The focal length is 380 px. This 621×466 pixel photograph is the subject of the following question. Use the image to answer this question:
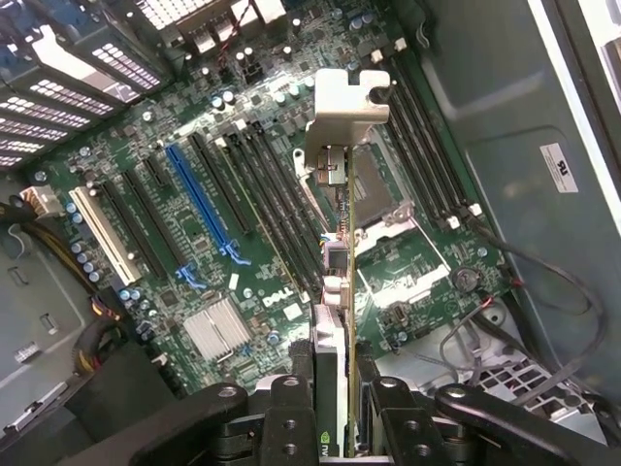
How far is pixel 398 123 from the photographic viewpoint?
12.20 inches

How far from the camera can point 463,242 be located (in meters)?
0.329

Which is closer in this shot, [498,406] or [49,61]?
[498,406]

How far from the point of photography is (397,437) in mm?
82

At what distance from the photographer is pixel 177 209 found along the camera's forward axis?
0.315 meters

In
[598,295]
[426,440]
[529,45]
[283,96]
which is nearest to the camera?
[426,440]

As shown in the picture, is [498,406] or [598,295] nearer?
[498,406]

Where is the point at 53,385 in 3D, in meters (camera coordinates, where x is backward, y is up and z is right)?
(-0.243, -0.095, -0.164)

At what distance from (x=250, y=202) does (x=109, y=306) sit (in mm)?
140

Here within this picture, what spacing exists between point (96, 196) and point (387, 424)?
11.93 inches

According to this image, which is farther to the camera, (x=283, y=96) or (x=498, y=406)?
(x=283, y=96)

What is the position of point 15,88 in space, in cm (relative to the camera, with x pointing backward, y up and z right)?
(-20.4, 8.0, -15.9)

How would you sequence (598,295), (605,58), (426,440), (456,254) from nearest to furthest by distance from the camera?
(426,440), (605,58), (598,295), (456,254)

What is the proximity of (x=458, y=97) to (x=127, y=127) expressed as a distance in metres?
0.259

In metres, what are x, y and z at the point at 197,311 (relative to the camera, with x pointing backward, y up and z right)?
(-0.327, -0.063, -0.096)

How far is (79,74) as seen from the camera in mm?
223

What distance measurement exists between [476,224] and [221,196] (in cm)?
20.6

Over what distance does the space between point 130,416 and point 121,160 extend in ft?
0.633

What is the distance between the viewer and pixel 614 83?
16.7cm

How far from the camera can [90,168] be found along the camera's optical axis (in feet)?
1.011

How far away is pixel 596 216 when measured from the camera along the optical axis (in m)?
0.203

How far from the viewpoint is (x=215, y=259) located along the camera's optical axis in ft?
1.056

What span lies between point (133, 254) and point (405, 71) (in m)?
0.264
